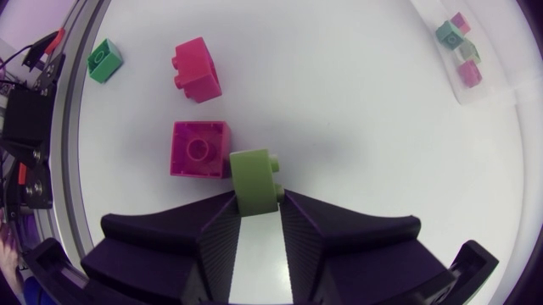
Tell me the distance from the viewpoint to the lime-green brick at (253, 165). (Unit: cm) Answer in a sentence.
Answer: The camera's distance to the lime-green brick at (253, 165) comes out to 9 centimeters.
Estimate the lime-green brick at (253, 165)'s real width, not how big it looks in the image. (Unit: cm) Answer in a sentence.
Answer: The estimated width of the lime-green brick at (253, 165) is 2 centimeters.
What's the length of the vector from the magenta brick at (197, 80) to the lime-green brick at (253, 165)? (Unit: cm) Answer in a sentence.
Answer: In the real scene, the magenta brick at (197, 80) and the lime-green brick at (253, 165) are separated by 6 centimeters, point to point.
